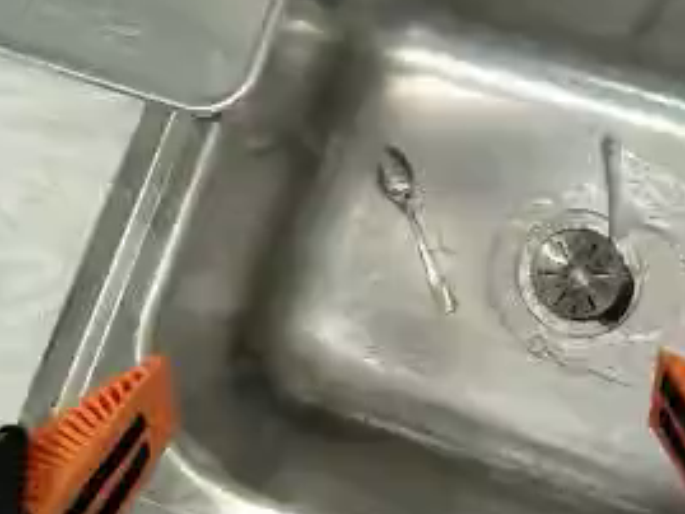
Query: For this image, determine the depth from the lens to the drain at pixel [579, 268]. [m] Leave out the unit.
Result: 0.556
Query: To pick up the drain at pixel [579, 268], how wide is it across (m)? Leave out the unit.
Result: 0.092
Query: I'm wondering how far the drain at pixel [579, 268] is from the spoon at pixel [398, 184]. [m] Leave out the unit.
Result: 0.182
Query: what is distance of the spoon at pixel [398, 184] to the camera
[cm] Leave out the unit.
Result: 55.8
